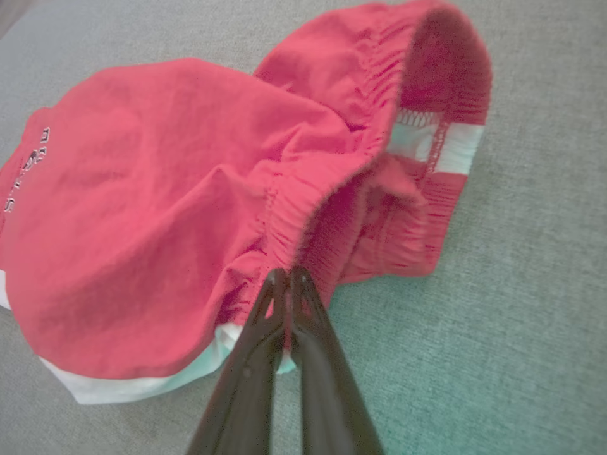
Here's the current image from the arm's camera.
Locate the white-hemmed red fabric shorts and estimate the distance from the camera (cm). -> (162,208), 12.8 centimetres
